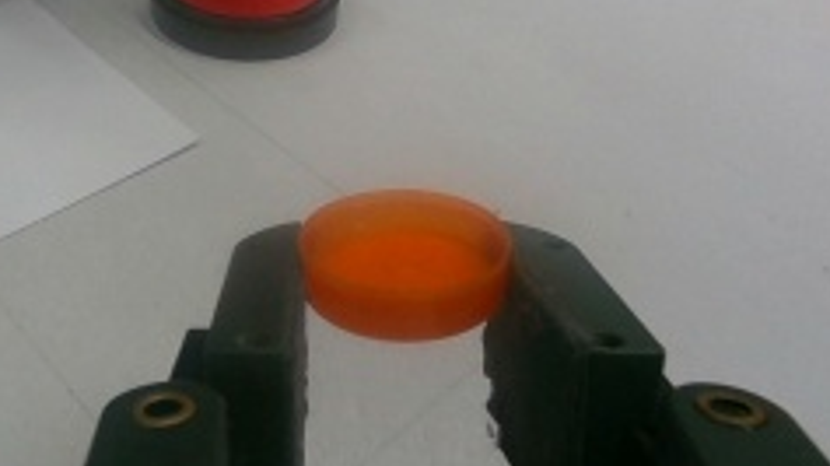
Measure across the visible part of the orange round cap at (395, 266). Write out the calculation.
Actual span ≈ 2.2 cm
Endpoints: (306, 266), (509, 266)
Span in pixels = 509 - 306 = 203 px
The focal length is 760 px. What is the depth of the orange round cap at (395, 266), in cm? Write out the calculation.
Depth = focal length * actual span / span in pixels = 760 * 2.2 / 203 = 8.2 cm
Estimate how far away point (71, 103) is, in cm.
23.5
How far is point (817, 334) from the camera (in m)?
0.19
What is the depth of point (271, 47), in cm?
25.8
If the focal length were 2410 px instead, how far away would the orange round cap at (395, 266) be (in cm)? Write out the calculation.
Depth = focal length * actual span / span in pixels = 2410 * 2.2 / 203 = 26.1 cm
